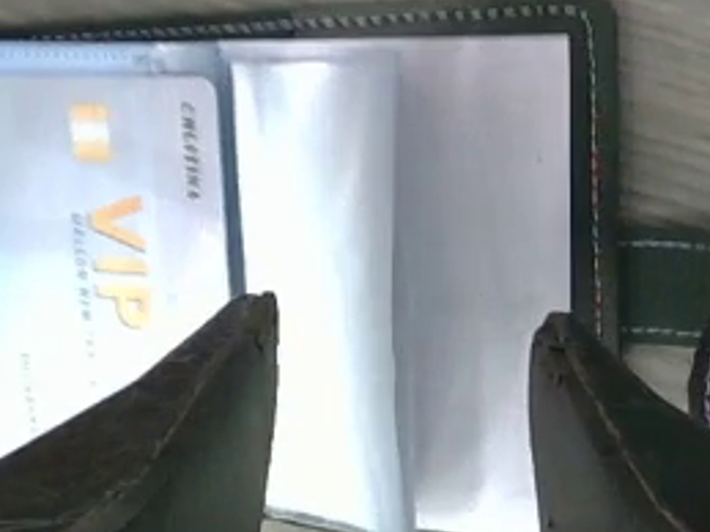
The estimated depth of the point at (261, 344) from the camera is 13.5 cm.
A string stretched from the point at (165, 475) to the point at (261, 344) would measure 4.7 cm.
The point at (596, 385) lies at roughly 11.2 cm from the camera.
Relative to the camera, the point at (135, 26) sits at a depth of 21.0 cm.
The point at (127, 31) is more remote from the camera than the point at (662, 489) by 12.6 cm.
Seen from the camera, the point at (609, 212) lies at a depth of 18.5 cm.
The point at (165, 475) lies at roughly 8.9 cm from the camera.
From the point at (609, 212) to the point at (596, 385) it is 7.9 cm.
